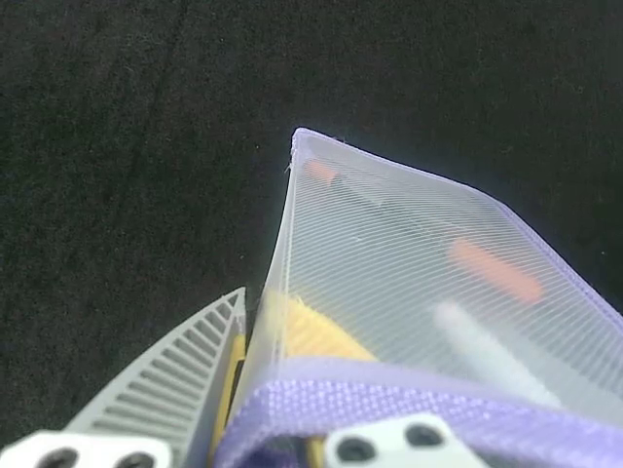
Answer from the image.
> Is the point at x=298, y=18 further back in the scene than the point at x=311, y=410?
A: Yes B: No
A
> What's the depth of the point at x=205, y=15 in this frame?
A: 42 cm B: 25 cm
B
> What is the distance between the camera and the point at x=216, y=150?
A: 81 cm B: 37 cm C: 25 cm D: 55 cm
C
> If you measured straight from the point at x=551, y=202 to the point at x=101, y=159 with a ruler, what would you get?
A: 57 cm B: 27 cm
B
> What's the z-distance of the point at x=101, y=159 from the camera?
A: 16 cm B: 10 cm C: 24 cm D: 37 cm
C
